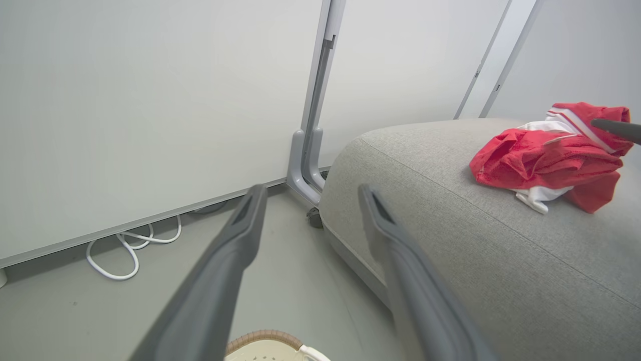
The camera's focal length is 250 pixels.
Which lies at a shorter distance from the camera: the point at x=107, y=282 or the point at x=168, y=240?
point at x=107, y=282
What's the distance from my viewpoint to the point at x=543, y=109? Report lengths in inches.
43.8
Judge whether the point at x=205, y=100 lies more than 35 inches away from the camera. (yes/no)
No
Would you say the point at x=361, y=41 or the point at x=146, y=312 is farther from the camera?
point at x=361, y=41
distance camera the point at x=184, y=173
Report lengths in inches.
21.8
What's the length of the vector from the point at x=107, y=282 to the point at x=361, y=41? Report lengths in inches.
33.5
